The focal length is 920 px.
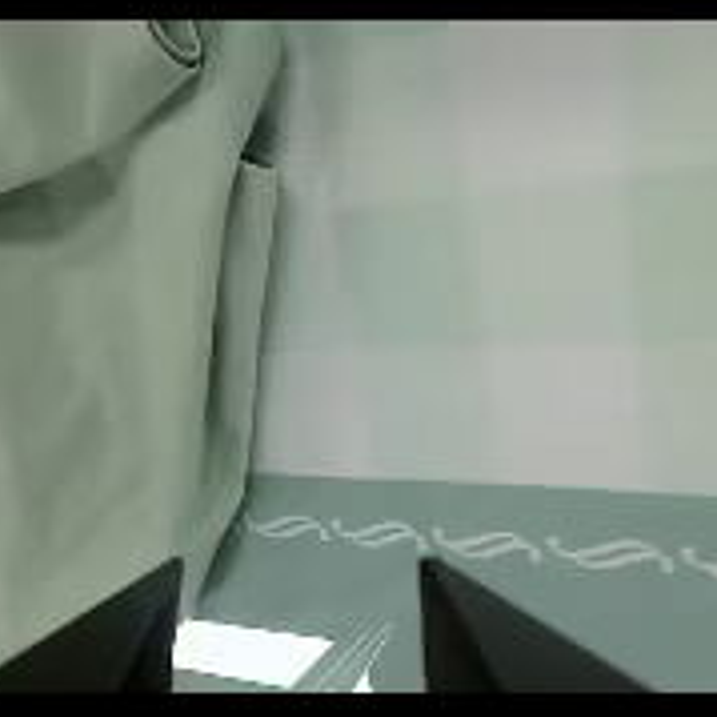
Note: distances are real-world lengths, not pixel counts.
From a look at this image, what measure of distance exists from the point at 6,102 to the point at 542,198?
0.531ft

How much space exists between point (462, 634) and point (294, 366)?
13.2cm

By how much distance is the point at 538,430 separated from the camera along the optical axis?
24.7 centimetres

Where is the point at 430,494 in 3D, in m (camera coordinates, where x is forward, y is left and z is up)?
(0.268, -0.021, -0.040)

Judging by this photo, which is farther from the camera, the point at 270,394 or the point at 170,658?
the point at 270,394

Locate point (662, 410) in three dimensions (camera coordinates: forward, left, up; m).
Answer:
(0.230, -0.074, -0.013)

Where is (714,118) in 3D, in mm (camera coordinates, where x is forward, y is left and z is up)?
(207, -76, 51)

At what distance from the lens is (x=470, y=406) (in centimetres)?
25.5

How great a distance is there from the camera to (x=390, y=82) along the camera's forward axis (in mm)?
238

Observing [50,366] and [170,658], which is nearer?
[170,658]

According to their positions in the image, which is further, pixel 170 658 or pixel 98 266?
pixel 98 266

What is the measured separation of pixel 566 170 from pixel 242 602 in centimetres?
18.7

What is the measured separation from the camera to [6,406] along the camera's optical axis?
0.322 meters

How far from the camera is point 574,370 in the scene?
23.8 cm

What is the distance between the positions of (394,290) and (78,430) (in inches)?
5.46

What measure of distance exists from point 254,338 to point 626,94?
12.6 cm

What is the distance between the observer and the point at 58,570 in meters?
0.344

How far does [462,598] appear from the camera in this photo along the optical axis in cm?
16.9

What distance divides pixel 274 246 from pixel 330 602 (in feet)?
0.390

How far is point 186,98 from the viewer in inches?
10.55

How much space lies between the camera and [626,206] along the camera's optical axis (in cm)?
22.0
